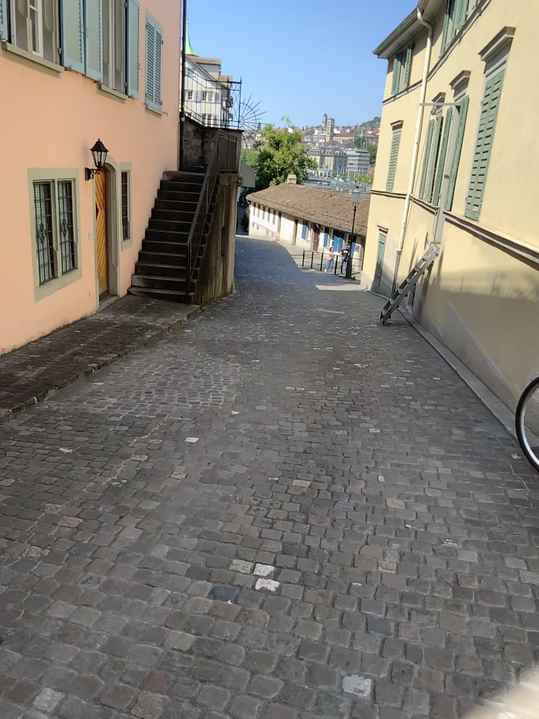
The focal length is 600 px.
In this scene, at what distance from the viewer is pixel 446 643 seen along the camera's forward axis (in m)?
2.18

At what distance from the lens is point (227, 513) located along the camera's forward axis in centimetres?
305

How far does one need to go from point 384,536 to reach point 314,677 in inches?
39.9

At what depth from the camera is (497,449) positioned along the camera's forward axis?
4.02 m

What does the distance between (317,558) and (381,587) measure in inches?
12.5

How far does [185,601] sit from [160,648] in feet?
0.91

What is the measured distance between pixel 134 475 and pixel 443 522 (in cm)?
172

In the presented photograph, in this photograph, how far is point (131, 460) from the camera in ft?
12.0

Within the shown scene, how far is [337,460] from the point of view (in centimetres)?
378

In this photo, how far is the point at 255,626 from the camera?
221cm

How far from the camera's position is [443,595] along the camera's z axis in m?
2.45

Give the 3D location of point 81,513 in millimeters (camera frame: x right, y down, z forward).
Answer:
(-938, 775, 2975)

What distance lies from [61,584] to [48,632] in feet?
0.92

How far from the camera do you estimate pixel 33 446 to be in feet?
12.5

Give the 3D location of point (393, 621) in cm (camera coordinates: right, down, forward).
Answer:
(47, 100, 229)

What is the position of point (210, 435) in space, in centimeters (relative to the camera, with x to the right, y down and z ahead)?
(-41, 53, 412)

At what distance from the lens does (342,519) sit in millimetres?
3039
